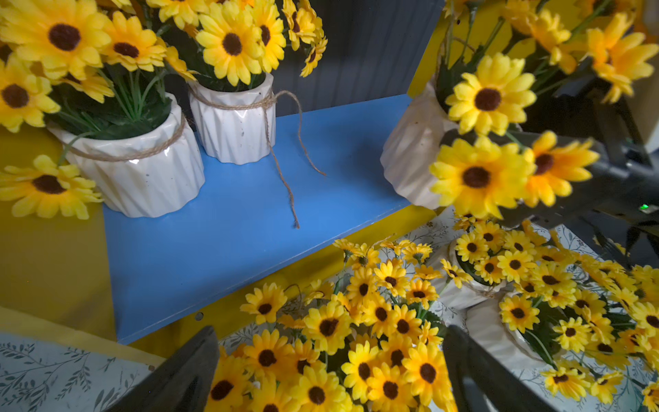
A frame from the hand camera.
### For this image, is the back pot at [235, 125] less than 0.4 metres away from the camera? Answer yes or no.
Yes

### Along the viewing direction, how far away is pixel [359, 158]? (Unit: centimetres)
32.7 centimetres

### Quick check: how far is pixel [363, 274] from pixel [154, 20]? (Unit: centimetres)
25.1 centimetres

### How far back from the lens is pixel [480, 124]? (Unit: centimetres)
10.7 centimetres

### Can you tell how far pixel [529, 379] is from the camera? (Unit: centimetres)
33.7 centimetres

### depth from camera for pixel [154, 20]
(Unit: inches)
6.2 inches

